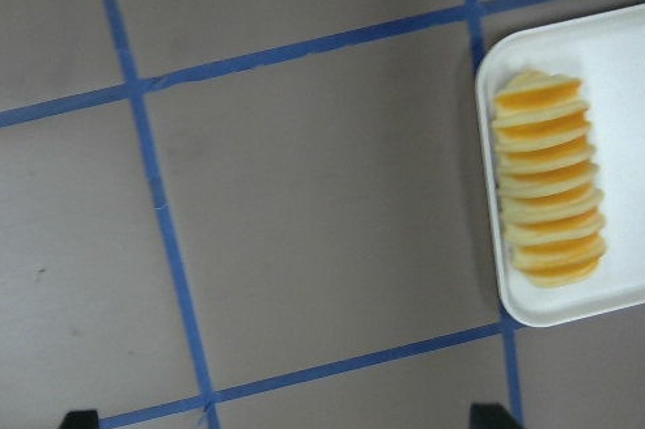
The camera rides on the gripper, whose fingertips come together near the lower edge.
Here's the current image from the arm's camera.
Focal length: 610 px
Tool tip moves 420 millimetres along its heading. Still short of the plate near (603, 50) afterwards?
No
I need to center on the plate near (603, 50). Shift left or right?
Right
How much higher or lower than the tool line is the plate near (603, 50), as seen by the wrist camera? (in mm)
134 millimetres up
